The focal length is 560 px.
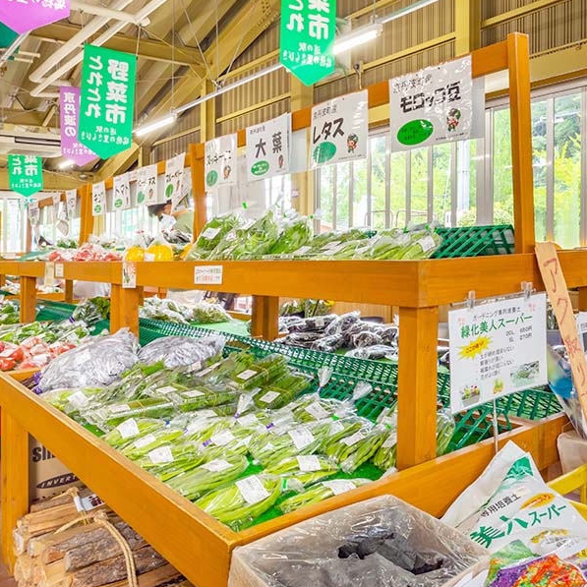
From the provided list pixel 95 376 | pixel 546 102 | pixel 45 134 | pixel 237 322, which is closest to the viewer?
pixel 95 376

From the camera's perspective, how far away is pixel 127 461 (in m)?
1.50

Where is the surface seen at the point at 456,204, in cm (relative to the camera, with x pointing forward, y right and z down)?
(828, 237, -132)

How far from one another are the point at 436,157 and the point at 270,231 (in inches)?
284

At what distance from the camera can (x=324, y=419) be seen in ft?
5.89

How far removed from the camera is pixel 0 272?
3.85 metres

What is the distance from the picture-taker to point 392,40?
9.02 m

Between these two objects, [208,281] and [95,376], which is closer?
[208,281]

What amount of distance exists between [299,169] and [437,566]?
1552 millimetres

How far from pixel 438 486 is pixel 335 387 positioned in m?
0.82

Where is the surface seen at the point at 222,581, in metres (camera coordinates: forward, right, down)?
(1.08, -0.13, 0.53)

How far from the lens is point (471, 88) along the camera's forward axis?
1.51 meters

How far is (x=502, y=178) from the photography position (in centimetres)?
779

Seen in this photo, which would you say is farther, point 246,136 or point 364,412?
point 246,136

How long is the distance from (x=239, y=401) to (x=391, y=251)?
0.85 metres

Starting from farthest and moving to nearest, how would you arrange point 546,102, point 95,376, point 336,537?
point 546,102, point 95,376, point 336,537

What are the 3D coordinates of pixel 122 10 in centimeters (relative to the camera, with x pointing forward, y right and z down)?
(832, -269, -446)

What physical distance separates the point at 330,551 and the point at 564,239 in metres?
7.33

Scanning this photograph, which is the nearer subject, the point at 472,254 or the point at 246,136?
the point at 472,254

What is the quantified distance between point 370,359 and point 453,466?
0.97 m

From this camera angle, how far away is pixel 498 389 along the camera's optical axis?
1425 millimetres

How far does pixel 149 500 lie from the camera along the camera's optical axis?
4.41 ft

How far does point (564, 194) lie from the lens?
7362 millimetres
